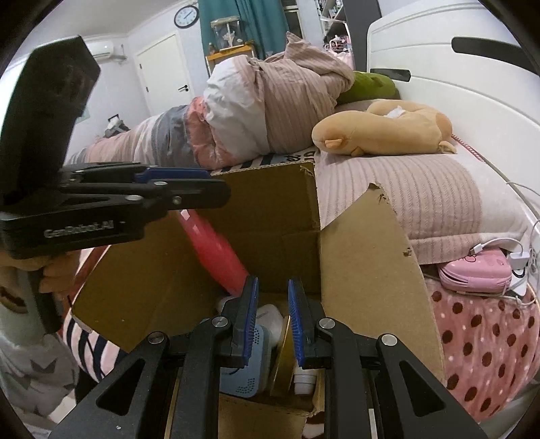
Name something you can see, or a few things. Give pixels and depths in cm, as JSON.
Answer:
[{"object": "pink bottle", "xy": [213, 250], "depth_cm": 17.5}, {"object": "open cardboard box", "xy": [368, 256], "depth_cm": 11.8}]

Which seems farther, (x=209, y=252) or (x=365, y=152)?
(x=365, y=152)

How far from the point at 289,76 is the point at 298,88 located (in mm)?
48

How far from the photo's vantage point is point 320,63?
45.6 cm

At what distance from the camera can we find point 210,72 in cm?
209.8

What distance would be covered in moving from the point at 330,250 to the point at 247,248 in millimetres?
94

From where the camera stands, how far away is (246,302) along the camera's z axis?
9.3 centimetres

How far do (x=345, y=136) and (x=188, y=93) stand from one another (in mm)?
3221

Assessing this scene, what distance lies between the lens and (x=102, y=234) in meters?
0.062

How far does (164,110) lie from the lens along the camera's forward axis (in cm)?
270.7

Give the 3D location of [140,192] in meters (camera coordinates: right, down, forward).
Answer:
(-0.062, -0.018, 0.085)

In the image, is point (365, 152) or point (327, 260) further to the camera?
point (365, 152)

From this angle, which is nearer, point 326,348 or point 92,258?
point 326,348

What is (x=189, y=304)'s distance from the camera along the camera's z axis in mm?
202

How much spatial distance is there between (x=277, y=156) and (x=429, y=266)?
0.543 m

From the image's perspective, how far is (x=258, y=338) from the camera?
7.10 inches

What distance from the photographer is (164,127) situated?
568 mm

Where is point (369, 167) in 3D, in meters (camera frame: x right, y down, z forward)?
(0.160, -0.100, 0.293)
